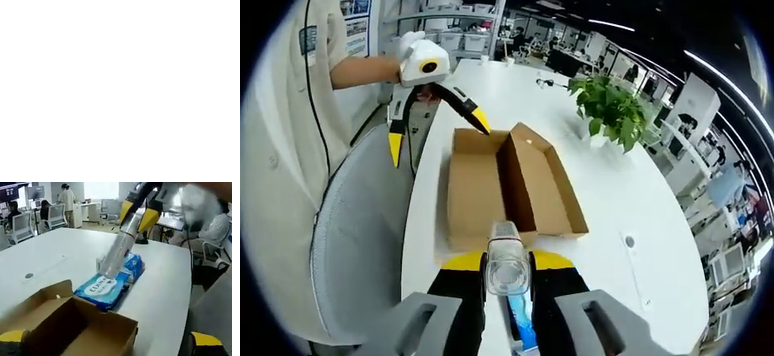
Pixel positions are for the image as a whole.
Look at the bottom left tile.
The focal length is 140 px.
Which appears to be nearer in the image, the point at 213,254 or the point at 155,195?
the point at 155,195

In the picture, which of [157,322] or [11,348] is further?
[157,322]

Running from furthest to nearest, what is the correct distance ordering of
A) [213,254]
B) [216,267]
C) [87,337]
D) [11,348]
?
[213,254] → [216,267] → [87,337] → [11,348]

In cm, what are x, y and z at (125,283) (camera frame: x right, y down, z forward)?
(3.4, 5.1, 47.6)

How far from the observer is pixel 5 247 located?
7.299 ft

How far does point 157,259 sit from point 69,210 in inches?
129.35

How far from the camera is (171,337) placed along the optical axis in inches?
11.65

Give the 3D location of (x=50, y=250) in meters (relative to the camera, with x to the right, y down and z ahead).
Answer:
(-0.383, -0.112, 0.759)

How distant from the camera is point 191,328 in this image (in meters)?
0.324

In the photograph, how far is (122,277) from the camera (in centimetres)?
44.2

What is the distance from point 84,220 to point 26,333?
4.983m

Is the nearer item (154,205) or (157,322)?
(154,205)

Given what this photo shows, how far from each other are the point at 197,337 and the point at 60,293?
0.317 metres

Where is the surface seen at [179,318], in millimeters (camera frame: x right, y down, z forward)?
(177, 137, 345)

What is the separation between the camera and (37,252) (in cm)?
73.6

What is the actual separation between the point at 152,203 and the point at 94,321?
268 millimetres

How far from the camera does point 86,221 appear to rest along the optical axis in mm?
4716

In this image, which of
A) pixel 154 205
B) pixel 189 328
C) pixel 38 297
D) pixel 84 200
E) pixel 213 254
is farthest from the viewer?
pixel 84 200

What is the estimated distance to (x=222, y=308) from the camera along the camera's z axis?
254 mm

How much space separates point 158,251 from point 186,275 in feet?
0.815

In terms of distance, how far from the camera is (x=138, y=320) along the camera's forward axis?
0.348m

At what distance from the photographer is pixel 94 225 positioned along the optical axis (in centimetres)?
433.7

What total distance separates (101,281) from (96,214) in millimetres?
4479
